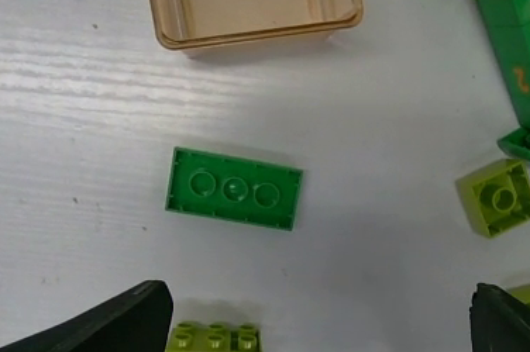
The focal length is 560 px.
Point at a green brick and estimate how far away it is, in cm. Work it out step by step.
Location: (213, 186)
Endpoints: (171, 178), (296, 199)
Apparent size = √((296 − 171)² + (199 − 178)²) = 127 px
True size ≈ 6.3 cm
Distance from the camera = focal length × true size ÷ apparent size = 560 × 6.3 ÷ 127 = 27.8 cm
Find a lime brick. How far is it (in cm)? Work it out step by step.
Location: (498, 200)
Endpoints: (487, 167), (510, 229)
Apparent size = √((510 − 487)² + (229 − 167)²) = 66 px
True size ≈ 3.5 cm
Distance from the camera = focal length × true size ÷ apparent size = 560 × 3.5 ÷ 66 = 29.7 cm
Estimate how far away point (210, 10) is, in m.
0.267
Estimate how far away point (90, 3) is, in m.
0.258
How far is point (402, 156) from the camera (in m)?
0.297
